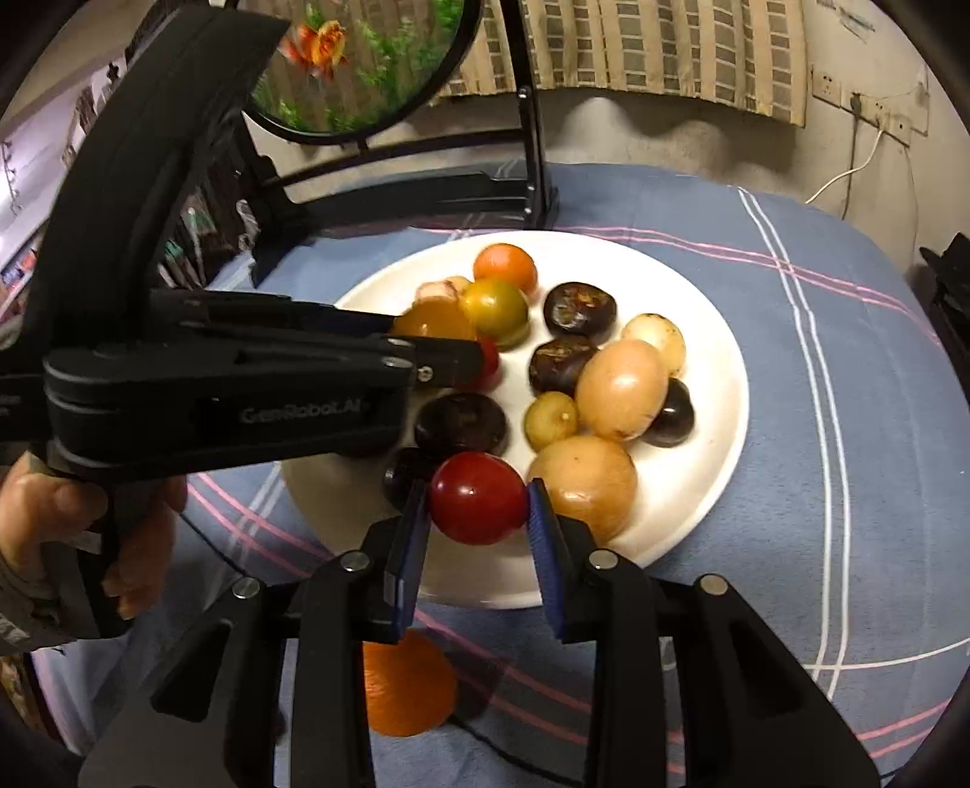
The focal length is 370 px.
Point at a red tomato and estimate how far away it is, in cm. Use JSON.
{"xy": [479, 499], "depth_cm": 10.5}
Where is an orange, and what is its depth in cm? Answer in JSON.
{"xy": [409, 679], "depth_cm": 9.4}
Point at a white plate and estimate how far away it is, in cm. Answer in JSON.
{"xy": [334, 491], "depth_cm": 16.7}
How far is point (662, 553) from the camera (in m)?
0.109
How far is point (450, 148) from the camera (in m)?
0.281
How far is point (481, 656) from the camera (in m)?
0.124
